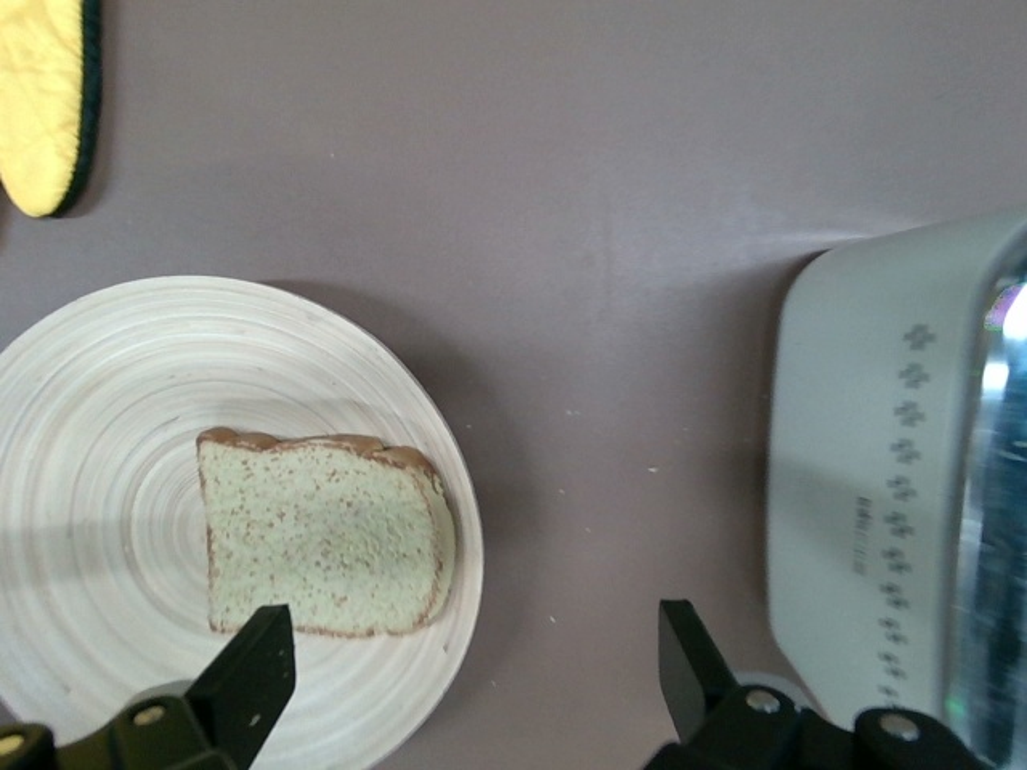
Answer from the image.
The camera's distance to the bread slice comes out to 33.3 cm.
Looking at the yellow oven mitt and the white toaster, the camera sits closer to the white toaster.
